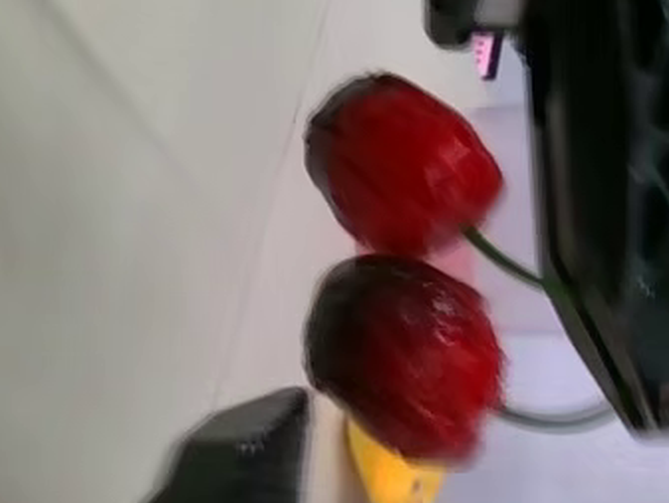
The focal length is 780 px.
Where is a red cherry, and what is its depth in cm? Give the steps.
Position in the image: (403, 167)
Edge pixels: (344, 85), (451, 240)
Size in pixels = sqrt((451 - 344)^2 + (240 - 85)^2) = 188 px
Real size ≈ 2.9 cm
Distance from the camera = focal length * real size / size in pixels = 780 * 2.9 / 188 = 12.0 cm
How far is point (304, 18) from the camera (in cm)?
43.2
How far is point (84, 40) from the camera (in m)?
0.271
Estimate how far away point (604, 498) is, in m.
0.804
